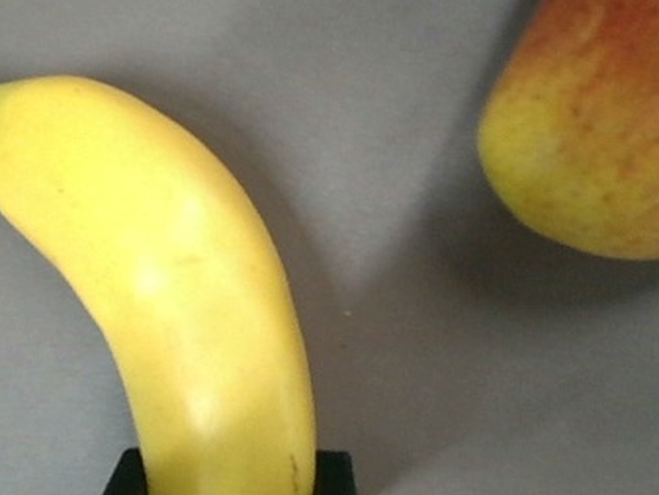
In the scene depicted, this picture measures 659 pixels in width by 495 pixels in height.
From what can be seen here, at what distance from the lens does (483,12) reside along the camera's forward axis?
16.1 centimetres

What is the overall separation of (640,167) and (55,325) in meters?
0.133

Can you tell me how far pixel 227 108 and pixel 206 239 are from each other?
0.145ft

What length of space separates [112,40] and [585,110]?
0.351 feet

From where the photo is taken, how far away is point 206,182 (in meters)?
0.140

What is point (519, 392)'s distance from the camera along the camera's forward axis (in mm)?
168

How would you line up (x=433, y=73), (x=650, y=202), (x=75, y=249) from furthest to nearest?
(x=433, y=73) → (x=75, y=249) → (x=650, y=202)

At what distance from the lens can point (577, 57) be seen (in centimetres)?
11.9

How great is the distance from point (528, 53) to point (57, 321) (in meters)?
0.122

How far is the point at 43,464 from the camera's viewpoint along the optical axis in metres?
0.184

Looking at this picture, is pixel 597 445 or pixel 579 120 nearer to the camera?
pixel 579 120

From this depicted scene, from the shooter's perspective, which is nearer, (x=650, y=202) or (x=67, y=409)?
(x=650, y=202)

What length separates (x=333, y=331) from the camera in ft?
0.564

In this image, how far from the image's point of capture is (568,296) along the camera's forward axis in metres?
0.165

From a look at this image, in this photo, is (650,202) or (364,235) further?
(364,235)

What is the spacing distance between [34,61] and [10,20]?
0.011 meters

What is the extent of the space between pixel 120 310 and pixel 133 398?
1.8cm

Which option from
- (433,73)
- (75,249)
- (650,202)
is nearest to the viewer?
(650,202)

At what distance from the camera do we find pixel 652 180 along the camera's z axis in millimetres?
117

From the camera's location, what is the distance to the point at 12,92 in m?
0.145

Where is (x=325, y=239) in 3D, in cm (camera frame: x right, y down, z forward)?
(-0.1, -0.2, 17.0)

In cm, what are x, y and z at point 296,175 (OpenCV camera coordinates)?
(-0.8, -1.6, 16.9)

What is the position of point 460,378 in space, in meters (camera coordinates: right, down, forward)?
(0.029, 0.029, 0.170)
